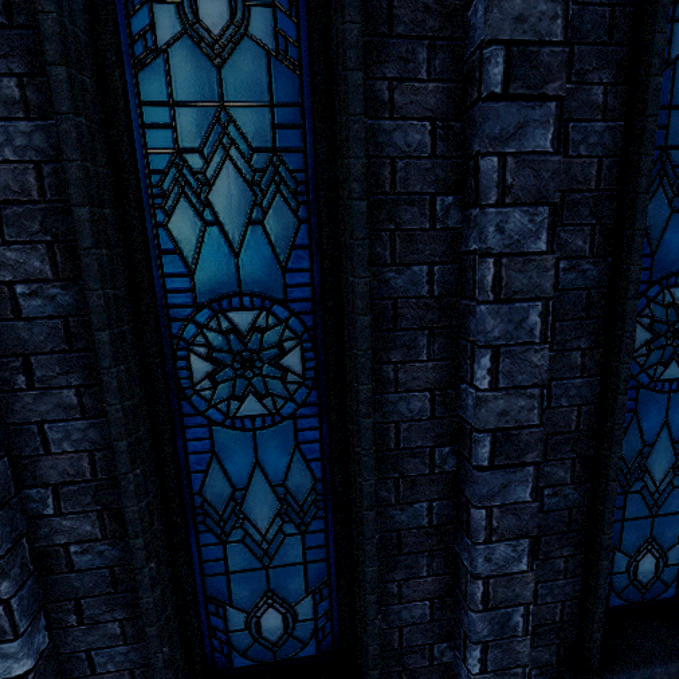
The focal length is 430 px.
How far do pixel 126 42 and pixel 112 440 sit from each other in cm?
209

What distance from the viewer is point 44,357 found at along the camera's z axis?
90.6 inches

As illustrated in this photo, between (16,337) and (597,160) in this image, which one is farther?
(597,160)

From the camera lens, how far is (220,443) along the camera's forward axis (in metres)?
2.74

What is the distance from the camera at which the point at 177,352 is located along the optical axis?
8.58 feet

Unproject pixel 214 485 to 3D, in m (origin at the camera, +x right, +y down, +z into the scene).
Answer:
(-0.82, 0.96, 2.78)

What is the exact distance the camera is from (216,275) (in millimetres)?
2574

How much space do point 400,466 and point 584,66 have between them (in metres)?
2.51

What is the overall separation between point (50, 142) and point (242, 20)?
3.86ft

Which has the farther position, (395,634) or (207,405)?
(395,634)

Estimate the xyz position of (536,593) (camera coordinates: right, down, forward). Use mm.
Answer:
(1417, 1838, 2981)

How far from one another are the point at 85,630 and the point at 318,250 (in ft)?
8.98

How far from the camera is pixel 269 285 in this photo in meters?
2.62

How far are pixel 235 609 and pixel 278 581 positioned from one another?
1.19 ft

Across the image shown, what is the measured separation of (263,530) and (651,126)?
337 centimetres

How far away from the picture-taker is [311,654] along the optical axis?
3.10 m

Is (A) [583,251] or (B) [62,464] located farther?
(A) [583,251]

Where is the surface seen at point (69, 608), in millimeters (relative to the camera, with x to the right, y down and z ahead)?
(-1637, 1634, 2544)

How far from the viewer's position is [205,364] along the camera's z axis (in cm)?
265

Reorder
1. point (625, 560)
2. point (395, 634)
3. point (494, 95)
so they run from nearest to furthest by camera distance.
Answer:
point (494, 95)
point (395, 634)
point (625, 560)

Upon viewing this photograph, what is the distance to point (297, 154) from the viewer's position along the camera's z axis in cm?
253

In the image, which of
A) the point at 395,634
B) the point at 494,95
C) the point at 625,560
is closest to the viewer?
the point at 494,95

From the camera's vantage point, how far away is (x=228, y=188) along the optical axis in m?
2.51
